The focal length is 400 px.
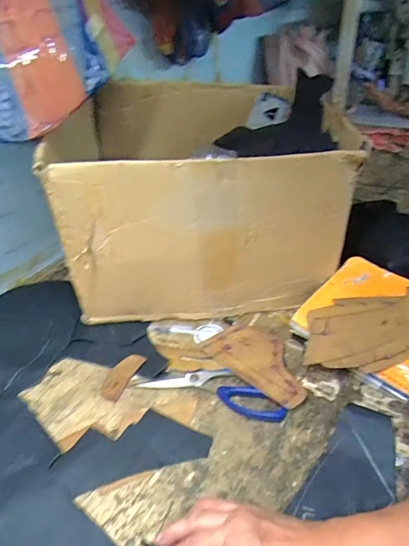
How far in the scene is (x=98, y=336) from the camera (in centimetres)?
54.5

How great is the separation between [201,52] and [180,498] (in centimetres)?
83.3

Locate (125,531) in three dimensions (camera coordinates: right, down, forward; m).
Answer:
(-0.069, 0.223, 0.351)

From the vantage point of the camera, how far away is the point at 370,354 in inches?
17.94

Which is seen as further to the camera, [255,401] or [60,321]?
[60,321]

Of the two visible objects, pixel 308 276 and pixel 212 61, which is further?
pixel 212 61

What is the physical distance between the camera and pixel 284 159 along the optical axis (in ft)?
1.351

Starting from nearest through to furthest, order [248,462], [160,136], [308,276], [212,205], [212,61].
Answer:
[248,462] → [212,205] → [308,276] → [160,136] → [212,61]

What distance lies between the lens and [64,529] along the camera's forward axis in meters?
0.348

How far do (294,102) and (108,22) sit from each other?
36.7cm

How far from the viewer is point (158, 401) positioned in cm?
46.2

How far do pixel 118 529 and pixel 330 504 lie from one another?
0.188 m

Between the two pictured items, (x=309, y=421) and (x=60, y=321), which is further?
(x=60, y=321)

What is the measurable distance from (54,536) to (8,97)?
405mm

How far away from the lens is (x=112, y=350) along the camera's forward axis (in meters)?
0.524

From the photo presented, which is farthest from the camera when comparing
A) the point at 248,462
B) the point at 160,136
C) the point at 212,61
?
the point at 212,61

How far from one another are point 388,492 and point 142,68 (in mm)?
857

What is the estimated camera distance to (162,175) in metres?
0.419

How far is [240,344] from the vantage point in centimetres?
50.4

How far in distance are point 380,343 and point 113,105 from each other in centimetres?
55.5

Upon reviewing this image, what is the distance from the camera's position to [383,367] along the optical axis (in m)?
0.444

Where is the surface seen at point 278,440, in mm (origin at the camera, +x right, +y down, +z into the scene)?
(75, 170, 410)

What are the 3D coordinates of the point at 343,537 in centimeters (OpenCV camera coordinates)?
(10.3, 19.6, 30.0)
